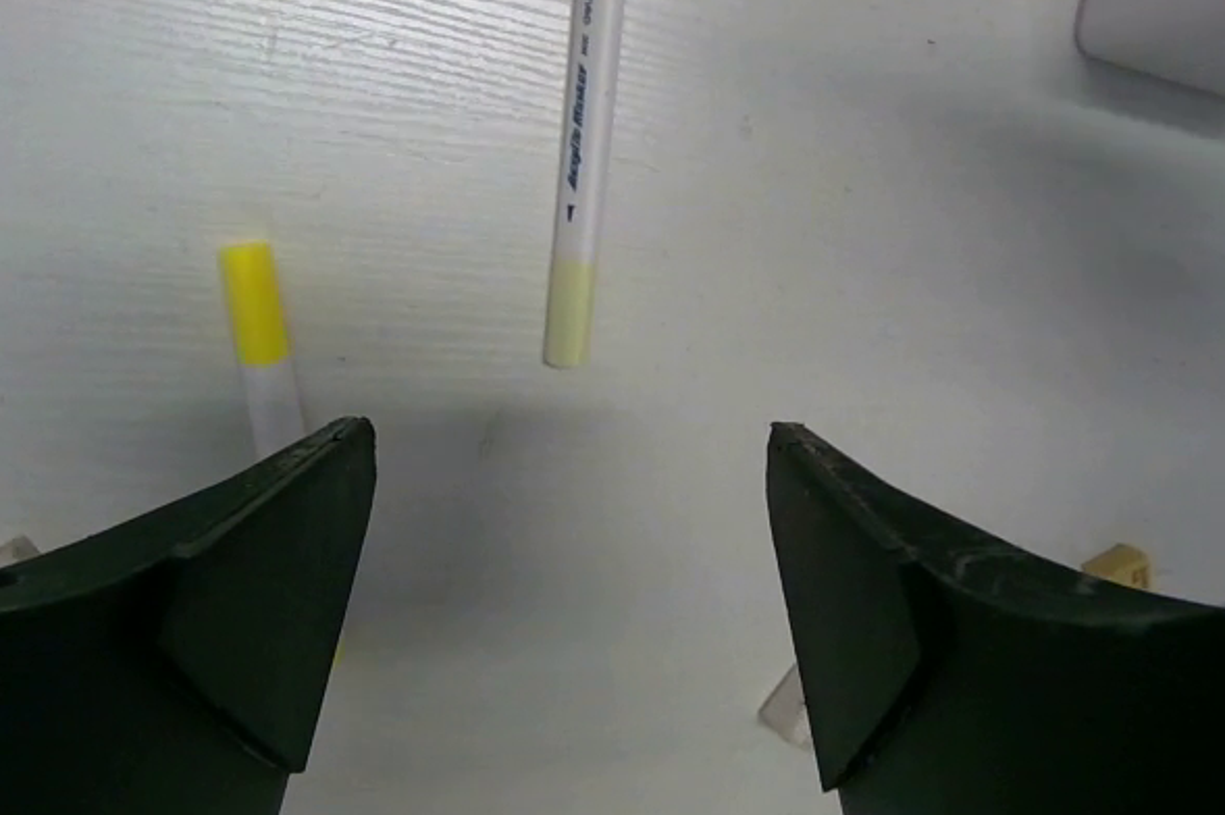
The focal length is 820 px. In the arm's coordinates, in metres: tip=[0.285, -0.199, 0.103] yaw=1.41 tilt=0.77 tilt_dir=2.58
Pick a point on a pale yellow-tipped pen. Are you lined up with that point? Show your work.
Pale yellow-tipped pen: pixel (585, 134)
Spot straight below the gripper: (469, 350)
Error right in the image ≈ 0.034 m
Error up in the image ≈ 0.060 m
Image right, in the arm's axes = (cos(yaw), sin(yaw)) = (cos(1.41), sin(1.41)) = (0.160, 0.987)
Image up, in the arm's axes = (-sin(yaw), cos(yaw)) = (-0.987, 0.160)
Move = error right × image right + error up × image up = 0.034 × (0.160, 0.987) + 0.060 × (-0.987, 0.160) = (-0.054, 0.043) m
Goal = tip + move = (0.285, -0.199) + (-0.054, 0.043) = (0.231, -0.156) m
Length of the move = √((-0.054)² + 0.043²) = 0.069 m
Lined up (within 0.02 m)? 0.069 ≥ 0.02, so no
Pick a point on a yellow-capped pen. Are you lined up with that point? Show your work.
Yellow-capped pen: pixel (258, 329)
Spot straight below the gripper: (469, 350)
Error right in the image ≈ -0.055 m
Error up in the image ≈ 0.010 m
Image right, in the arm's axes = (cos(yaw), sin(yaw)) = (cos(1.41), sin(1.41)) = (0.160, 0.987)
Image up, in the arm's axes = (-sin(yaw), cos(yaw)) = (-0.987, 0.160)
Move = error right × image right + error up × image up = -0.055 × (0.160, 0.987) + 0.010 × (-0.987, 0.160) = (-0.019, -0.053) m
Goal = tip + move = (0.285, -0.199) + (-0.019, -0.053) = (0.266, -0.252) m
Length of the move = √((-0.019)² + (-0.053)²) = 0.056 m
Lined up (within 0.02 m)? 0.056 ≥ 0.02, so no
